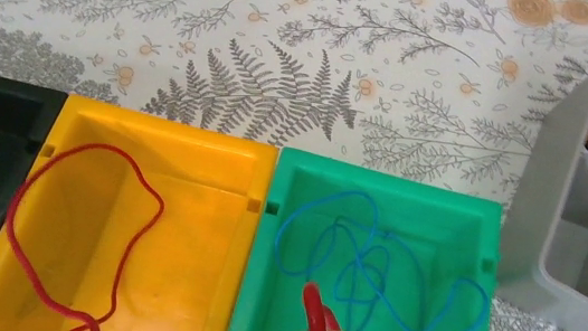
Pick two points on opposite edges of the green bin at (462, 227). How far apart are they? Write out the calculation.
Actual size ≈ 12.0 cm
Edge pixels: (250, 256), (494, 289)
Apparent size = √((494 − 250)² + (289 − 256)²) = 246 px
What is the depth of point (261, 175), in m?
0.228
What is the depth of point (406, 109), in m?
0.331
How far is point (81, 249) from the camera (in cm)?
26.7
